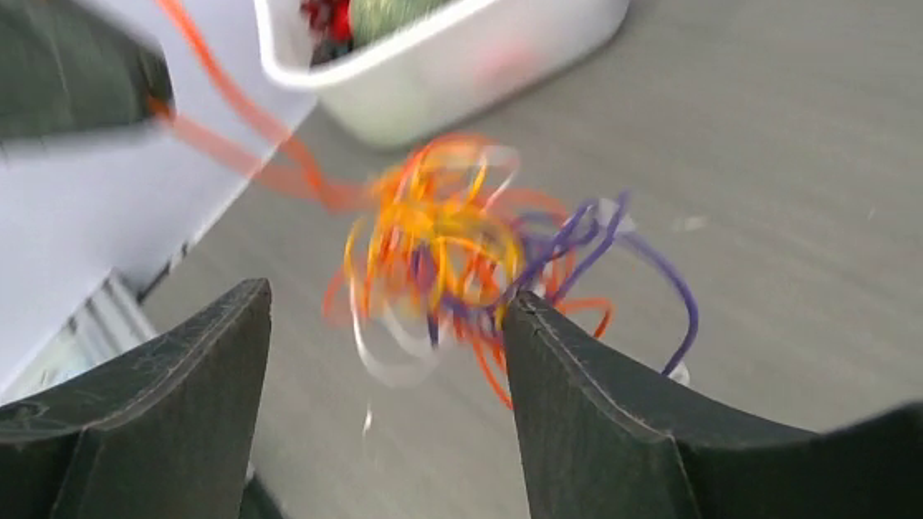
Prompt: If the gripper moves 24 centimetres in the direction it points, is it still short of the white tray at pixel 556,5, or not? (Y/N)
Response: Y

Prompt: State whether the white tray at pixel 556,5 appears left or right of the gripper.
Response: right

